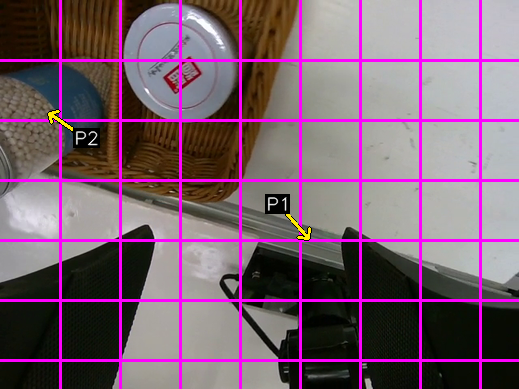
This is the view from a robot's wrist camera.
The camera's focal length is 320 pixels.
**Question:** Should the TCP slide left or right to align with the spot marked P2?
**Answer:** Left.

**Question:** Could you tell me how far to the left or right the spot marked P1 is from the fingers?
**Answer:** 6.3 centimeters right.

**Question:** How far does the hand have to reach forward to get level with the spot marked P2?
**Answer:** 7.7 centimeters.

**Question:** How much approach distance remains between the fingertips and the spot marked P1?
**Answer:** 12.0 centimeters.

